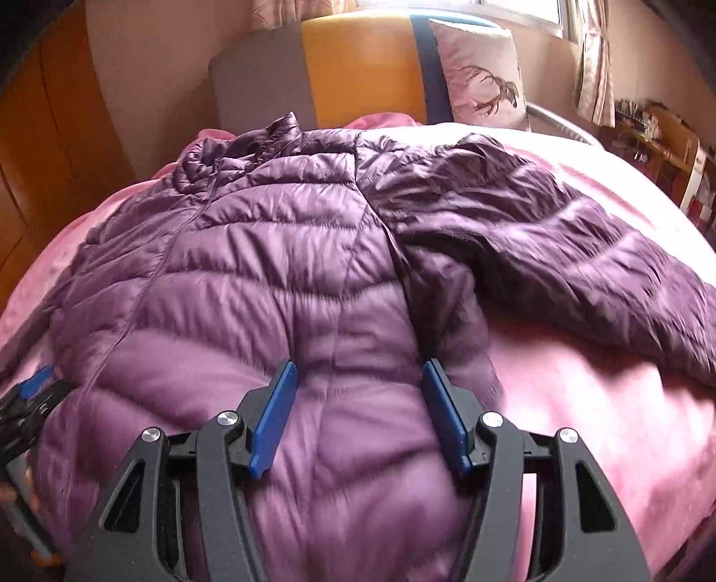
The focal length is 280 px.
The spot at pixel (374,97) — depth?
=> ~76.7 cm
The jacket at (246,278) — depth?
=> ~17.3 cm
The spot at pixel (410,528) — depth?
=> ~7.3 cm
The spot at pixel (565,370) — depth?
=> ~11.4 cm
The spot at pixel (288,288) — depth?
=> ~16.6 cm
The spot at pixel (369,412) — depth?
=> ~11.2 cm
